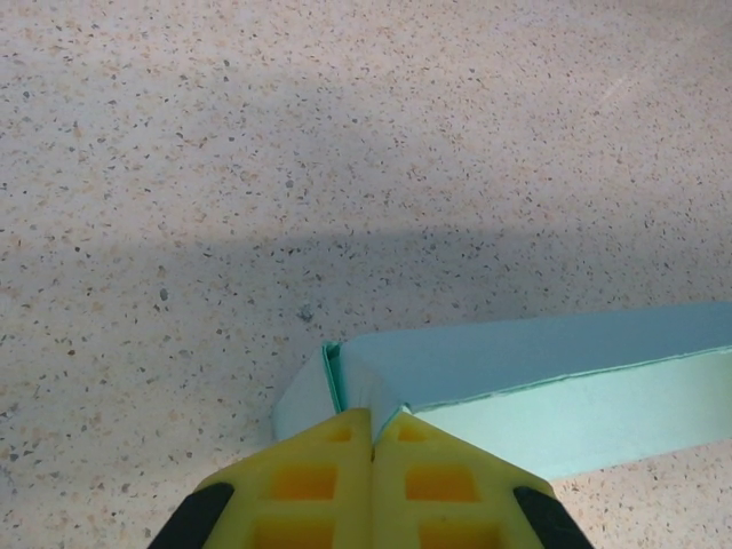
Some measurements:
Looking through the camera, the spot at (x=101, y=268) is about 19.3 cm away.
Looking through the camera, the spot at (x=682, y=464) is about 24.7 cm away.
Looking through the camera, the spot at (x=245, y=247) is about 21.7 cm away.
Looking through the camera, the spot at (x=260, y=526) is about 5.8 cm away.
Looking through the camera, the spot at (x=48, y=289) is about 18.4 cm away.
